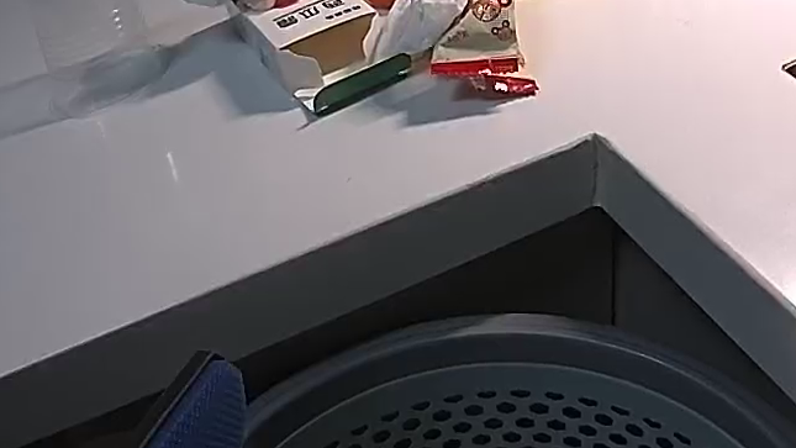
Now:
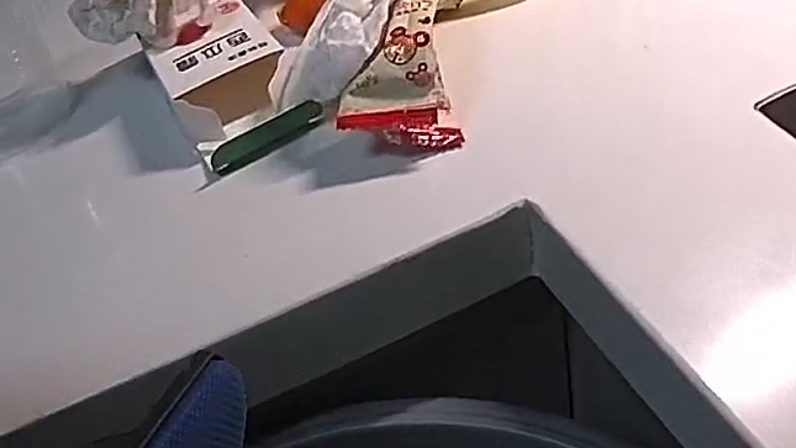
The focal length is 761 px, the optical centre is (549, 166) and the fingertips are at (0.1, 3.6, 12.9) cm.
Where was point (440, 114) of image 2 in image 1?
[519, 65]
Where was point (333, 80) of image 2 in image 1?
[426, 35]
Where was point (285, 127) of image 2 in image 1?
[379, 77]
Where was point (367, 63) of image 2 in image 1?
[457, 19]
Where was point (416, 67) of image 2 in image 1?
[501, 24]
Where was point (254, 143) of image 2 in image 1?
[351, 89]
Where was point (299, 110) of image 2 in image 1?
[392, 61]
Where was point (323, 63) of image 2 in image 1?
[416, 21]
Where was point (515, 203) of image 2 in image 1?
[585, 136]
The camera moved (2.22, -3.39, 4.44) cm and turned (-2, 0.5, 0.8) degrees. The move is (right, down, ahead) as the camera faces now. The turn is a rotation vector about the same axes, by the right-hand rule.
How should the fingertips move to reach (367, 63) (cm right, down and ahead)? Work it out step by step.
Match in image 1: (457, 19)
Lens distortion: small
With the camera's turn undone = (457, 19) rotated by (2, -0.5, -0.8) degrees = (447, -8)
Disparity in x = 447 - 367 = 80 px
Pixels from centre = 447 - 549 = -102 px
Depth = (focal length × move right - pixels from centre × move ahead) / disparity = (761 × 2.22 - (-102) × 4.44) / 80 = (1689.42 - (-452.88)) / 80 = 2142.3 / 80 = 26.8 cm
Right of the camera ≈ -6.6 cm
Down from the camera ≈ -3.7 cm
From the fingertips = (right, down, depth) - fingertips = (-6.6, -3.7, 26.8) - (0.1, 3.6, 12.9) = (-6.7, -7.3, 13.9) cm
Between the fingers? no
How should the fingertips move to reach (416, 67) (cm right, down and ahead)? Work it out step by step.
Match in image 1: (501, 24)
Lens distortion: small
With the camera's turn undone = (501, 24) rotated by (2, -0.5, -0.8) degrees = (492, -3)
Disparity in x = 492 - 416 = 76 px
Pixels from centre = 492 - 549 = -57 px
Depth = (focal length × move right - pixels from centre × move ahead) / disparity = (761 × 2.22 - (-57) × 4.44) / 76 = (1689.42 - (-253.08)) / 76 = 1942.5 / 76 = 25.6 cm
Right of the camera = (x - centre x) × depth / focal length = (416 - 549) × 25.6 / 761 = -4.5 cm
Down from the camera = (y - centre y) × depth / focal length = (67 - 166) × 25.6 / 761 = -3.3 cm
From the fingertips = (right, down, depth) - fingertips = (-4.5, -3.3, 25.6) - (0.1, 3.6, 12.9) = (-4.6, -6.9, 12.7) cm
Between the fingers? no
